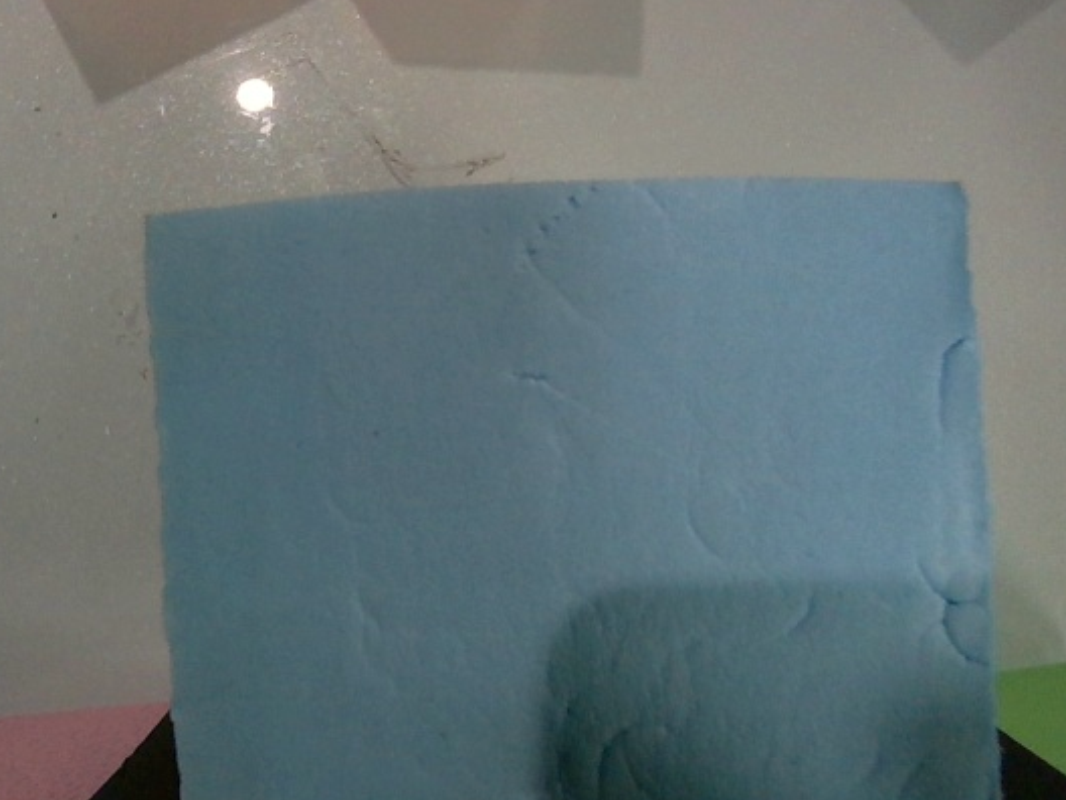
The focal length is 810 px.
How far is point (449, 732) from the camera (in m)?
0.057
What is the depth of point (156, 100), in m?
0.201
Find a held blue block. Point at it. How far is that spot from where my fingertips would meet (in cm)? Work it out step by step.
Where the fingertips would meet: pixel (496, 519), depth ≈ 10.2 cm
Held blue block: pixel (568, 500), depth ≈ 5.7 cm
Ahead = object depth − fingertip depth = 5.7 − 10.2 = -4.5 cm
Right of the fingertips ≈ 0.1 cm
Down from the fingertips ≈ -1.1 cm
Straight-line distance = √(ahead² + right² + down²) = √((-4.5)² + 0.1² + (-1.1)²) = 4.6 cm
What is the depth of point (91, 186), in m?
0.198
